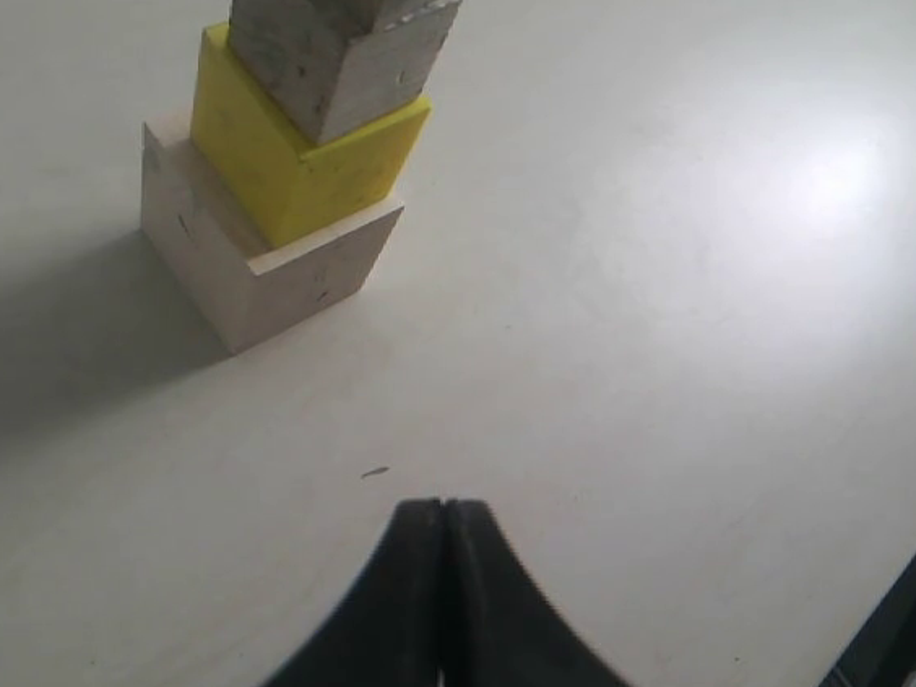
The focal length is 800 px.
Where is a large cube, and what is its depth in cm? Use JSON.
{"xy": [294, 187], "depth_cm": 28.5}
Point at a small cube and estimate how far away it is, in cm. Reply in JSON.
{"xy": [252, 289], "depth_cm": 32.3}
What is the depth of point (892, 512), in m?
0.47
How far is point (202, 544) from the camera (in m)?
0.34
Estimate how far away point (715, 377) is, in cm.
47.4
